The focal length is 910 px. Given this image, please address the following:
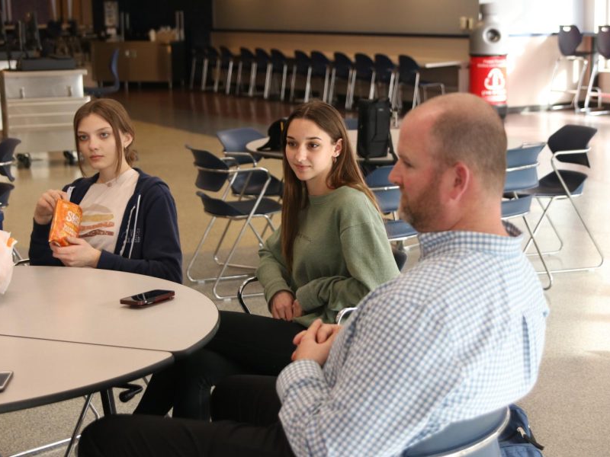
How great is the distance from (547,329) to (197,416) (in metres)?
2.27

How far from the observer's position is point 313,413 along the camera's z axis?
1658 mm

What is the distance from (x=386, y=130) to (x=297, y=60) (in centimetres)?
1058

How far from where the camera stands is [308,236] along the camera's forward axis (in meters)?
2.94

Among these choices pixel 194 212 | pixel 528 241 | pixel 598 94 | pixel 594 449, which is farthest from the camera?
pixel 598 94

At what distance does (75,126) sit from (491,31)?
31.4 ft

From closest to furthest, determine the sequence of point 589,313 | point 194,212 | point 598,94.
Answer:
point 589,313 → point 194,212 → point 598,94

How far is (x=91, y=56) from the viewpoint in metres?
20.5

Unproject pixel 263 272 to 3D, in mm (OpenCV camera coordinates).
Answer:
(-141, 149, 3084)

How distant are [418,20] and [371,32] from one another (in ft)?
3.43

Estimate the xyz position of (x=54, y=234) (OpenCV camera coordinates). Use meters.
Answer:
(-0.80, 0.02, 2.89)

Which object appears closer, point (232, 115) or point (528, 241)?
point (528, 241)

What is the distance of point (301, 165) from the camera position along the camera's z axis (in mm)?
2975

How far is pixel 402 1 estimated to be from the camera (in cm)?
1448

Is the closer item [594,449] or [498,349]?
[498,349]

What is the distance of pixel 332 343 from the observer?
73.4 inches

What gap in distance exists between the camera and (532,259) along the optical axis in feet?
18.4

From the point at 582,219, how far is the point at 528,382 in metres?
4.40

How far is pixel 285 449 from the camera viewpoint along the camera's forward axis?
187cm

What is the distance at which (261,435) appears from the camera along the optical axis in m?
1.93

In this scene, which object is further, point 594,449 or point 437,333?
point 594,449

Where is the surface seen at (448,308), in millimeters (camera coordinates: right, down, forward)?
(250, 140, 1573)

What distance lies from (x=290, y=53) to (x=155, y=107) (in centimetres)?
297
